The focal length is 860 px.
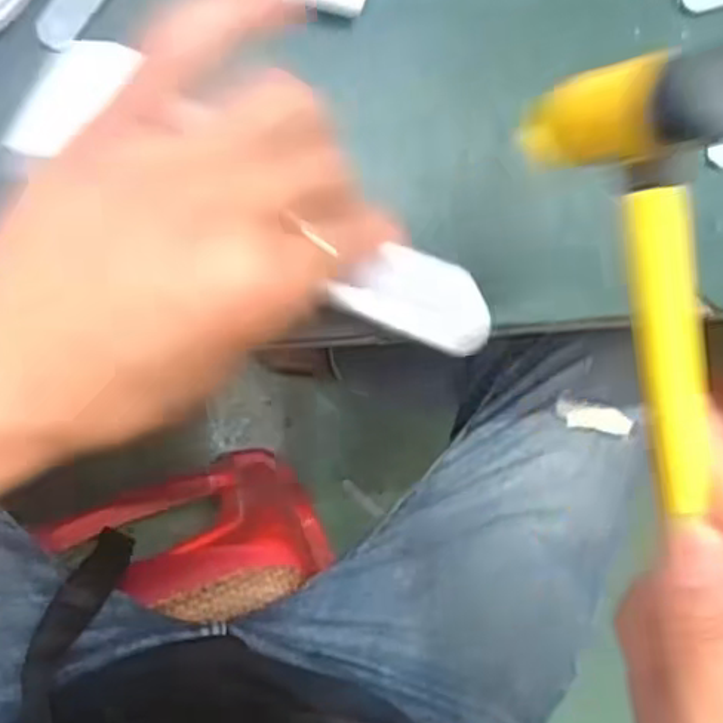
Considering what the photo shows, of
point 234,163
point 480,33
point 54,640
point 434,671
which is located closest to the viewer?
point 234,163

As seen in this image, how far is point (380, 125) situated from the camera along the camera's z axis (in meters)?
0.347

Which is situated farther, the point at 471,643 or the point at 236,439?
the point at 236,439

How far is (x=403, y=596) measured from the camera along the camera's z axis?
1.707ft

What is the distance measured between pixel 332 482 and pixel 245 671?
0.649 m

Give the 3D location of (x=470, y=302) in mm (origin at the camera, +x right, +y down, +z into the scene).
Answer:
(38, -20, 309)

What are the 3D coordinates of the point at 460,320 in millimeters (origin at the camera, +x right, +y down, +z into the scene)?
(34, -13, 309)

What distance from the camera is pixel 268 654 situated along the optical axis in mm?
468

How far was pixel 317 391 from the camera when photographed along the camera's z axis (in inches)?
42.81

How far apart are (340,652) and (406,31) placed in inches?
13.14

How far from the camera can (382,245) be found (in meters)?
0.302

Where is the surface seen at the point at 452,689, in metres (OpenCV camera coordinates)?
(0.054, 0.196, 0.499)

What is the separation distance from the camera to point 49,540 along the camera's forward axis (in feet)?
2.658

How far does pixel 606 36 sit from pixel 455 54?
6.4 centimetres

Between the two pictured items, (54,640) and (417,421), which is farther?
(417,421)

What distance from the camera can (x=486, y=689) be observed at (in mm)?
509

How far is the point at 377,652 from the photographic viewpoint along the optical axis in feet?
1.640

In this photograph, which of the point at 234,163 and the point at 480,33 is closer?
the point at 234,163

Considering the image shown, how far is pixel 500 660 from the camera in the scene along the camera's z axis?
520mm

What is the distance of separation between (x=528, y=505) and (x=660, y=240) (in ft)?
1.155

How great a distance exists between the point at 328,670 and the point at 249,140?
336 mm

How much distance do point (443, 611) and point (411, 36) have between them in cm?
33.0

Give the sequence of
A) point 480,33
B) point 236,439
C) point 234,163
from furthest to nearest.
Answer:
1. point 236,439
2. point 480,33
3. point 234,163
